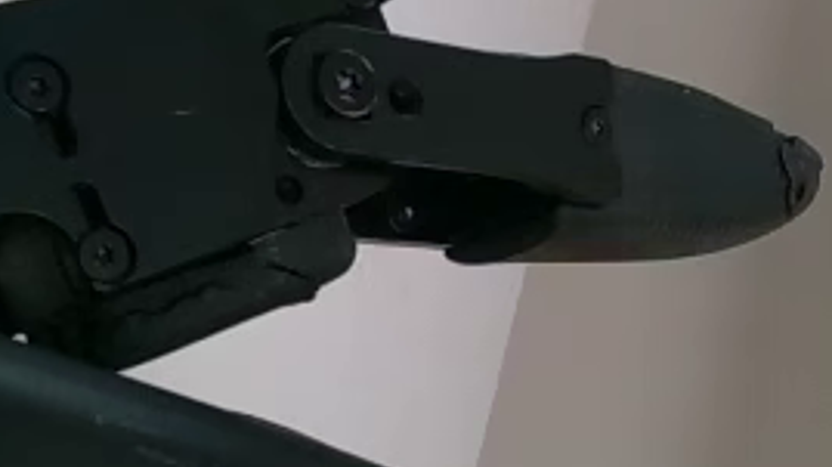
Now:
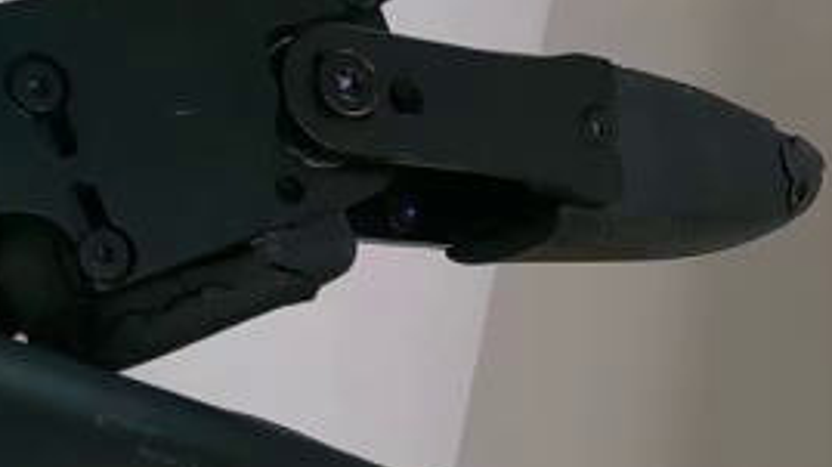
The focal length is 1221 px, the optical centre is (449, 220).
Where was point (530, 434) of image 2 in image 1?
[559, 436]
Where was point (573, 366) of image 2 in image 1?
[605, 370]
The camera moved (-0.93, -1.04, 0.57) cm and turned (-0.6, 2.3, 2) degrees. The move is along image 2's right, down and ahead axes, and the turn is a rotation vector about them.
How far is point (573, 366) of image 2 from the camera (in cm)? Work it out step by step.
Same point in image 1: (605, 370)
Lens distortion: small
Without the rotation = (605, 370) rotated by (0.6, -2.3, -2) degrees = (560, 352)
Parallax in y = 352 - 366 = -14 px
Pixels from centre = 352 - 220 = 132 px
Depth = (focal length * move down - pixels from centre * move ahead) / parallax = (1221 * (-1.04) - 132 * 0.57) / (-14) = (-1269.84 - 75.24) / (-14) = -1345.08 / (-14) = 96.1 cm
